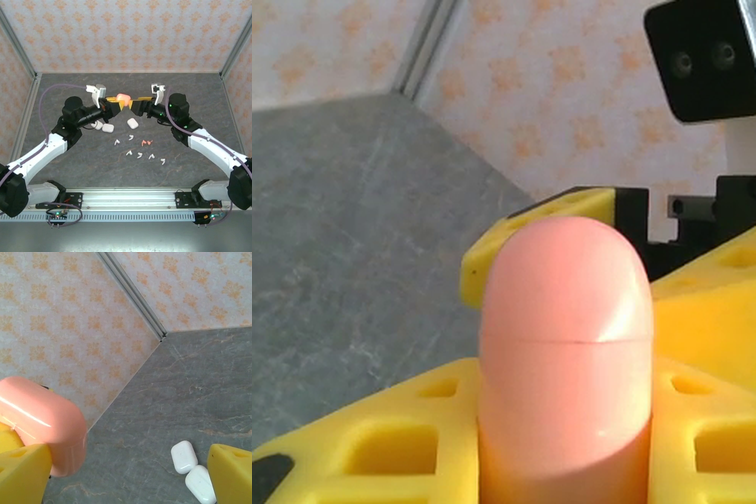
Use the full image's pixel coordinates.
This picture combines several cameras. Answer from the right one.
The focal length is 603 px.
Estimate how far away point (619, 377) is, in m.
0.064
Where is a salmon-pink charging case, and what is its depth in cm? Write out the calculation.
Pixel: (567, 350)
Endpoints: (482, 374), (651, 377)
Size in the image = √((651 - 482)² + (377 - 374)²) = 169 px
Actual size ≈ 1.9 cm
Depth = focal length · actual size / size in the image = 603 · 1.9 / 169 = 6.8 cm
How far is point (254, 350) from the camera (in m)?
0.419
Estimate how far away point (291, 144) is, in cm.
63.2
